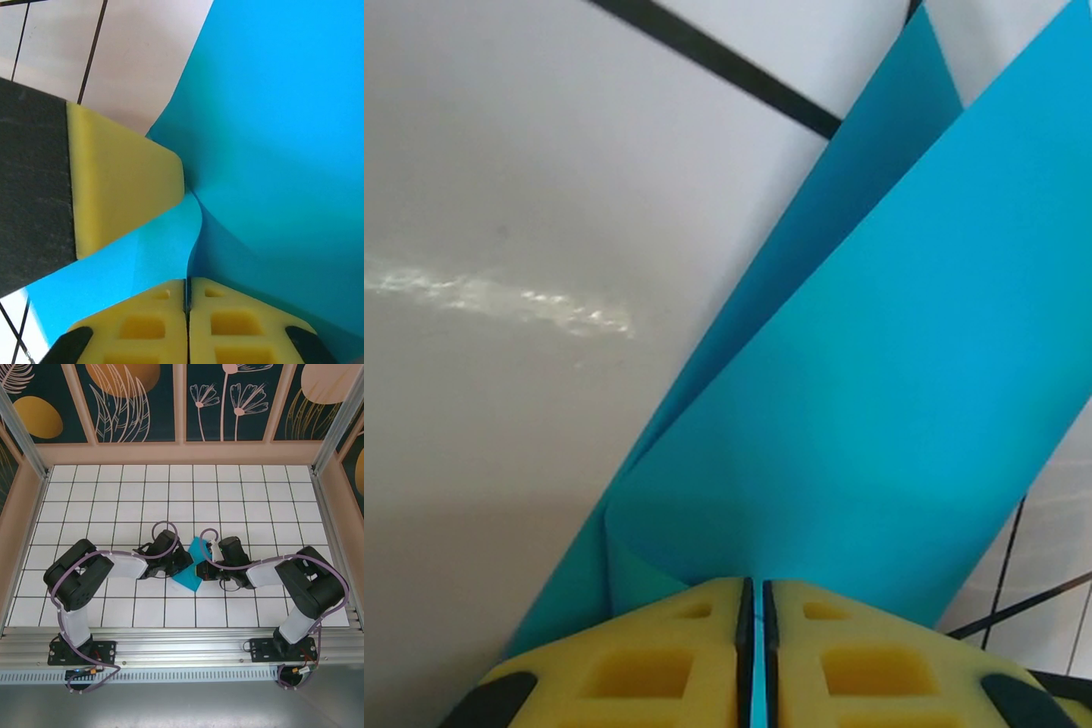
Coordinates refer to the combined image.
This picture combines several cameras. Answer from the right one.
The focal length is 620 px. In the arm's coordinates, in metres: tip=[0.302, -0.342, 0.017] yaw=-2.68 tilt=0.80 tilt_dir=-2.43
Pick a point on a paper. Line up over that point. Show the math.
Paper: at (926, 361)
Where the gripper would land: (730, 588)
Offset right in the picture ≈ 0.050 m
Offset up in the picture ≈ 0.029 m
Picture right, in the arm's axes = (cos(yaw), sin(yaw)) = (cos(-2.68), sin(-2.68)) = (-0.895, -0.445)
Picture up, in the arm's axes = (-sin(yaw), cos(yaw)) = (0.445, -0.895)
Move = offset right × picture right + offset up × picture up = 0.050 × (-0.895, -0.445) + 0.029 × (0.445, -0.895) = (-0.032, -0.048) m
Target = tip + move = (0.302, -0.342) + (-0.032, -0.048) = (0.270, -0.390) m
Distance to move = √((-0.032)² + (-0.048)²) = 0.058 m
Lined up before the move (within 0.02 m)? 0.058 ≥ 0.02, so no
